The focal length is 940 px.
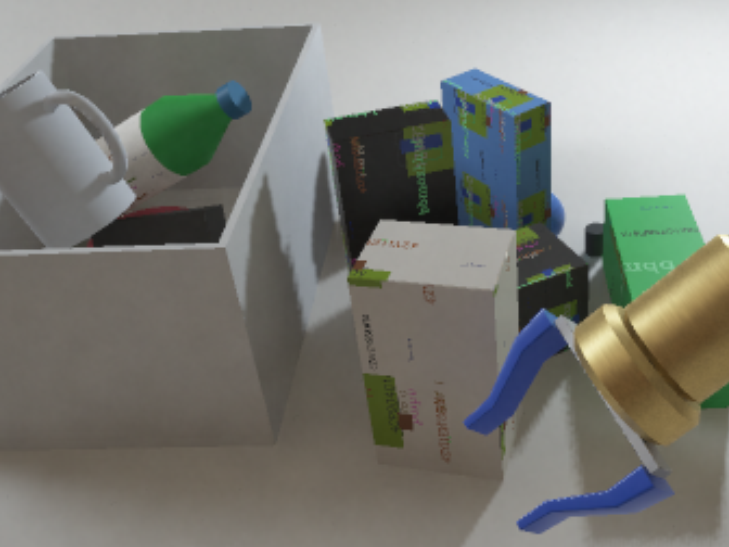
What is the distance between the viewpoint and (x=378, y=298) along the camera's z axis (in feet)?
1.854

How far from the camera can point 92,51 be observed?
3.068ft

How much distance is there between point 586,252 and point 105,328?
419mm

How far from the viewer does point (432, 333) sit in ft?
1.862

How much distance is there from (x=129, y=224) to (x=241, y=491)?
223mm

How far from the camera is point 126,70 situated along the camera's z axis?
0.942m

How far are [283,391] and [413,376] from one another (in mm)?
149

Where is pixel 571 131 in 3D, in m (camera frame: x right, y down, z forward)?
(0.228, -0.157, 1.029)

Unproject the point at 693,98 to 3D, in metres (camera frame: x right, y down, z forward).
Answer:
(0.377, -0.201, 1.062)

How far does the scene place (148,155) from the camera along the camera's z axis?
0.834 metres

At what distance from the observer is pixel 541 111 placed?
71.9cm

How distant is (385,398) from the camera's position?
24.12 inches

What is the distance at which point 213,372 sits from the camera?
64.7 centimetres

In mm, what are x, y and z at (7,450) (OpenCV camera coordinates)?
(-261, 131, 715)

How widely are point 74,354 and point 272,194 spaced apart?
0.580 ft

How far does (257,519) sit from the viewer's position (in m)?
0.626
